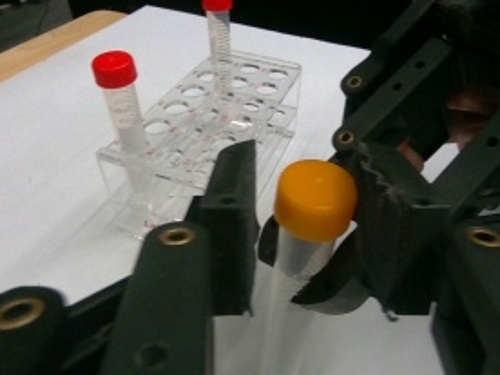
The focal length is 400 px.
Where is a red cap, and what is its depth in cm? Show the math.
Pixel: (113, 67)
Endpoints: (93, 69), (134, 69)
Size in pixels = 134 − 93 = 41 px
True size ≈ 2.0 cm
Distance = focal length × true size ÷ size in pixels = 400 × 2.0 ÷ 41 = 19.5 cm
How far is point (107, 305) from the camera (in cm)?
6.6
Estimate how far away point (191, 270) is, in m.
0.060
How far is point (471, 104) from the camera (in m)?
0.145
